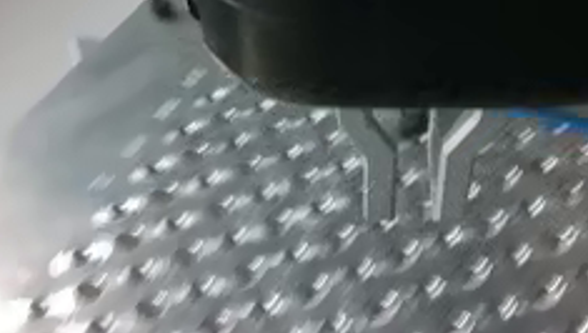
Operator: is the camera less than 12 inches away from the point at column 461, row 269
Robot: yep
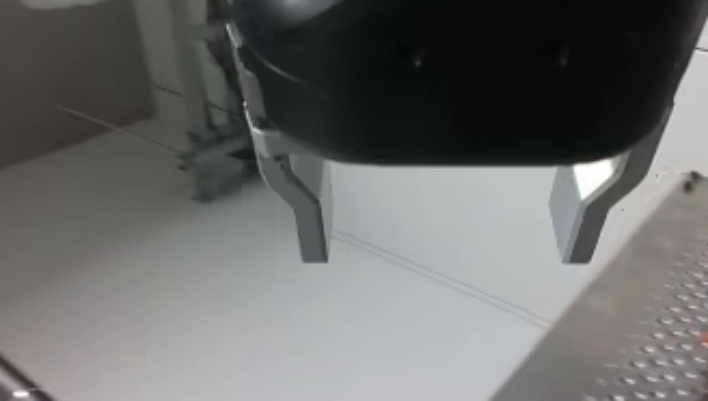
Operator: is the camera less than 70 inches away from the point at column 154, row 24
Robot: nope
